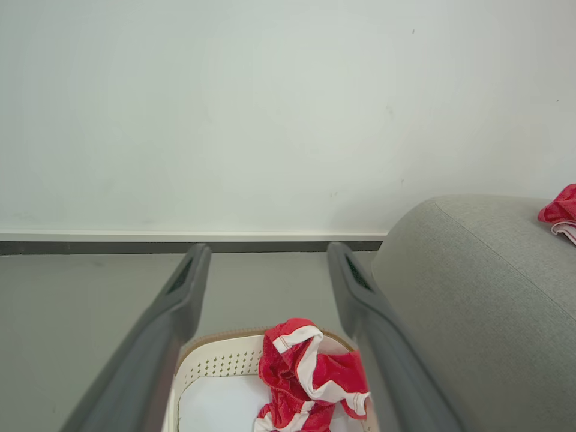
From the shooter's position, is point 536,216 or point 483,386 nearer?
point 483,386

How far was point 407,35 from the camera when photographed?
64.3 cm

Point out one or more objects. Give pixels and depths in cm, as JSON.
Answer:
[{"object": "white basket", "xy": [219, 362], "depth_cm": 45.7}, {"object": "grey seat", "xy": [477, 287], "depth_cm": 48.5}]

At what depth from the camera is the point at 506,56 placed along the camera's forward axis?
29.09 inches

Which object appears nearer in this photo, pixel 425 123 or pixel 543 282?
pixel 543 282

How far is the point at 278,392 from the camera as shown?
1.489 ft

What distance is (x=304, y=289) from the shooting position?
777 mm

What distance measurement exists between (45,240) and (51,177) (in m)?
0.16

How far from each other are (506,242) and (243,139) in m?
0.53

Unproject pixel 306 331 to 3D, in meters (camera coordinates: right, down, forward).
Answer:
(0.028, 0.173, 0.434)

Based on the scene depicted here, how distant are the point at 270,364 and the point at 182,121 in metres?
0.49

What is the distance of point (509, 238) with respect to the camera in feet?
1.66

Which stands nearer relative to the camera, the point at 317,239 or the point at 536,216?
the point at 536,216

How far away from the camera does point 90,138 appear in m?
0.56

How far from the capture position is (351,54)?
24.86 inches

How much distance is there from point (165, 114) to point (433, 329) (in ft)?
2.16

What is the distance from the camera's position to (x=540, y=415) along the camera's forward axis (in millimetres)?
382

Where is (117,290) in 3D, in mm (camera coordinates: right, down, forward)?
(-386, 169, 626)
